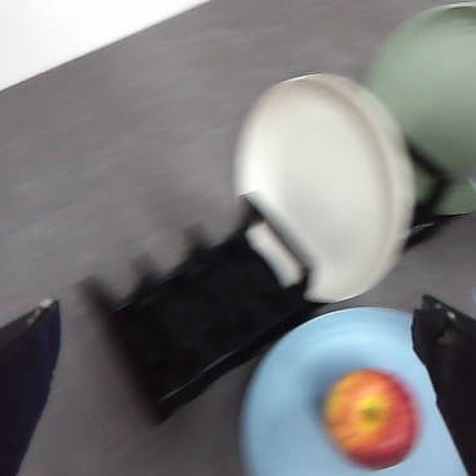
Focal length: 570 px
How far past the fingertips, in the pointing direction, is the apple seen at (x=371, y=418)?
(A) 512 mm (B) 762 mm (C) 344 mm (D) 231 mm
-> D
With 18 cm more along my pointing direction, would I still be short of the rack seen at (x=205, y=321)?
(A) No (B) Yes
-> B
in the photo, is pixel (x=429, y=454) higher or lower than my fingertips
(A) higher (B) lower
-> B
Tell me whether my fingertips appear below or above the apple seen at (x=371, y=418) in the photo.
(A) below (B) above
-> B
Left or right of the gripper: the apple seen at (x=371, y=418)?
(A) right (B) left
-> A
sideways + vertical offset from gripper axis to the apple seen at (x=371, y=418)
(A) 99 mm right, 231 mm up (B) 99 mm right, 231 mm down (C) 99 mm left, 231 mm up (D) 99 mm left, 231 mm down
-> B
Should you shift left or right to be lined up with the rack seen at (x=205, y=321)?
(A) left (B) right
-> A
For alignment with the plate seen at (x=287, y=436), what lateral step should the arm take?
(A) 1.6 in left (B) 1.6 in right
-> B
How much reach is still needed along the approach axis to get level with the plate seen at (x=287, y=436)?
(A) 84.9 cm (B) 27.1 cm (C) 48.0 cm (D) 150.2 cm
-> B
